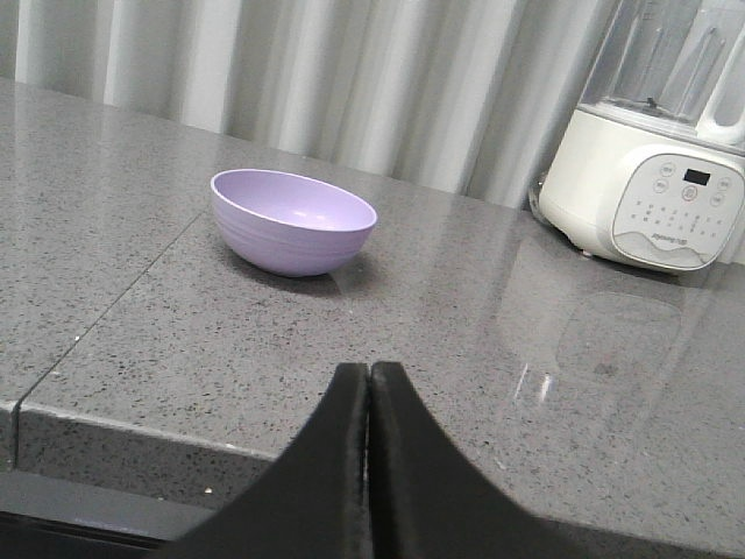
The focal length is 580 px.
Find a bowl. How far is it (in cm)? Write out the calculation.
Location: (311, 241)
Opposite edges: (212, 205), (362, 243)
Apparent span = sqrt((362 - 212)^2 + (243 - 205)^2) = 155 px
Actual span ≈ 11.7 cm
Depth = focal length * actual span / apparent span = 580 * 11.7 / 155 = 43.8 cm
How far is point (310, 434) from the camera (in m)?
0.087
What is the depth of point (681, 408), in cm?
43.9
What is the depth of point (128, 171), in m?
0.611
